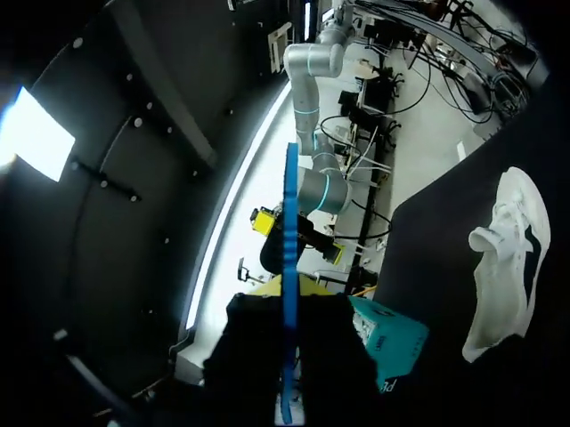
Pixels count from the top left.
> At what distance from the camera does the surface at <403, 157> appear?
2.24 metres
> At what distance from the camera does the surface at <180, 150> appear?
2.64 metres
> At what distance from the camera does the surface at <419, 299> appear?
0.35 metres
